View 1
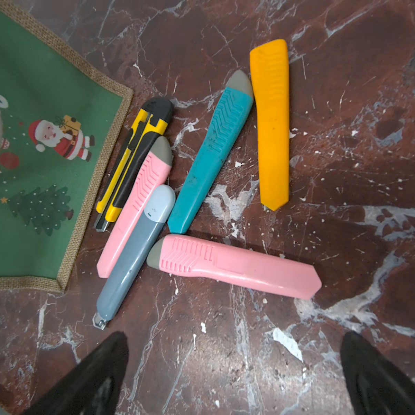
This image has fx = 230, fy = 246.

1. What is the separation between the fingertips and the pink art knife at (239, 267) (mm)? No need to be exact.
I estimate 97 millimetres.
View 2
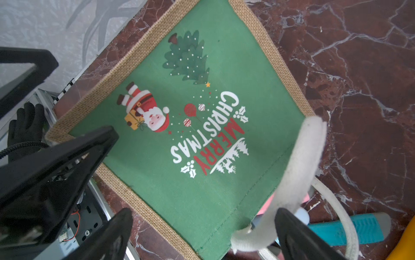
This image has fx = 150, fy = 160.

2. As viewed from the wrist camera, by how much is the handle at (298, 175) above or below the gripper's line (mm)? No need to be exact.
That's 15 millimetres up, gripper frame.
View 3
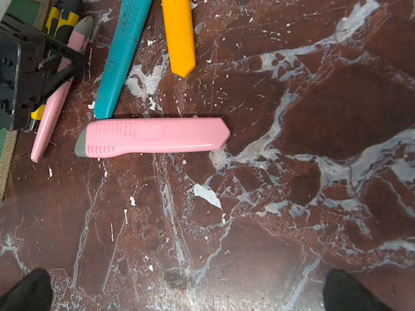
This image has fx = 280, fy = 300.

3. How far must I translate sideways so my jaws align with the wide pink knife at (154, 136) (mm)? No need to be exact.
Close to 28 millimetres left.
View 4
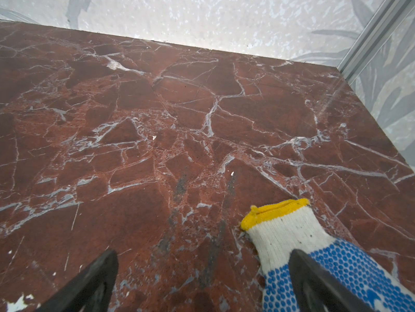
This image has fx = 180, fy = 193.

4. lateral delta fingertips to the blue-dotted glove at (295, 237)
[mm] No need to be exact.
Maybe 84 millimetres right.
